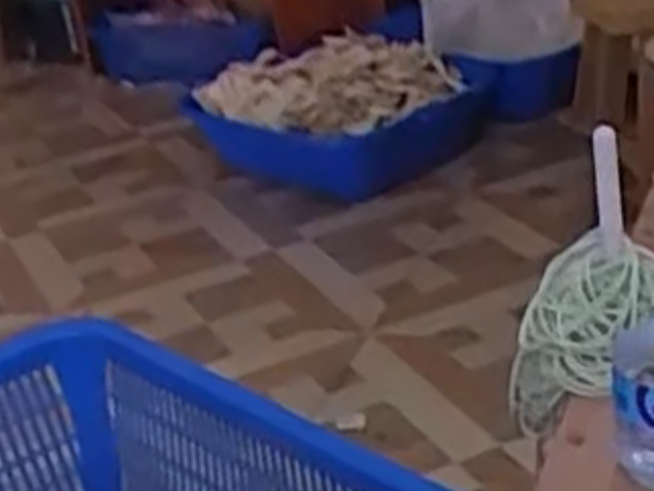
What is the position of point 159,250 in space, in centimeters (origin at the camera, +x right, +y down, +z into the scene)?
(-33.7, 1.1, 275.9)

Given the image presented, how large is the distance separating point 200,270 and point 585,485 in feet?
6.770

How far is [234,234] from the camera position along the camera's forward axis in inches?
110.44

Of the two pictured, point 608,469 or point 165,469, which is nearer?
point 608,469

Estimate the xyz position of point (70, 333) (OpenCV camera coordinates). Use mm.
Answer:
(-191, 66, 1020)

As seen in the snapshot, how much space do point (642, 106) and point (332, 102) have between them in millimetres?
641

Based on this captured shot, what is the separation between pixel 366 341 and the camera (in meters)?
2.272

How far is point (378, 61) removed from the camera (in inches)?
113.53

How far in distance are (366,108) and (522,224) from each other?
1.287 ft

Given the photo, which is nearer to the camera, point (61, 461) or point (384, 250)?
point (61, 461)

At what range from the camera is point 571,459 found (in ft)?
2.045

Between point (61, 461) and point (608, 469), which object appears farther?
point (61, 461)

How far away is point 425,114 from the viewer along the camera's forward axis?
9.189ft

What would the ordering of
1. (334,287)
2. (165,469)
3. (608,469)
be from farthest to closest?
(334,287) > (165,469) > (608,469)

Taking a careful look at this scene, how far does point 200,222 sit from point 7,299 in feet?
1.493

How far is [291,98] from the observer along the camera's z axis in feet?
9.515

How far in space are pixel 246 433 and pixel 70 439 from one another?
0.186 meters

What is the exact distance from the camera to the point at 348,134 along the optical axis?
9.162 ft

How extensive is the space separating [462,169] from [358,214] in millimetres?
268

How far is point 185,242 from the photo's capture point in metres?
2.782

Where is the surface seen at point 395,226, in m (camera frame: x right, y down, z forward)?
(0.135, -0.038, 2.703)

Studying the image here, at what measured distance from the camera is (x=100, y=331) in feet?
3.291

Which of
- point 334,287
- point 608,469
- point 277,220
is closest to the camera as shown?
point 608,469
